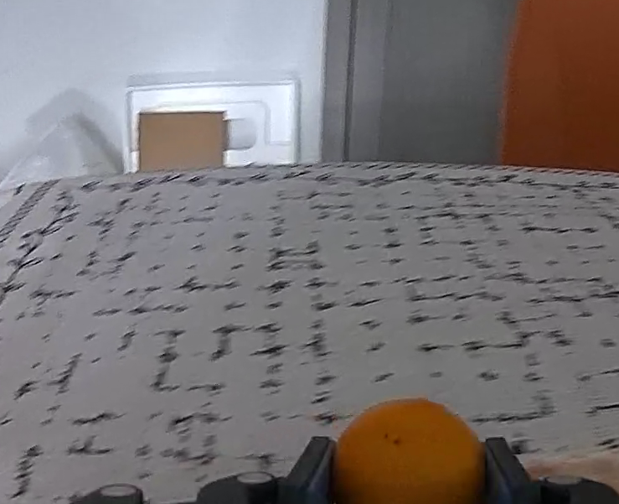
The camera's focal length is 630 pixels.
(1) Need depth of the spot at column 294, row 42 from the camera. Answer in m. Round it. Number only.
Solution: 1.58
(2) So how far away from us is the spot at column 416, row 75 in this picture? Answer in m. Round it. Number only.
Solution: 1.61
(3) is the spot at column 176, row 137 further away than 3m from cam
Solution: no
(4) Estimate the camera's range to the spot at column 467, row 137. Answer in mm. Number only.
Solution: 1685
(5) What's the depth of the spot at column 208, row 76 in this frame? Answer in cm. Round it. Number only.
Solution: 161
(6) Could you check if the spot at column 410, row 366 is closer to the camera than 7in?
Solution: no
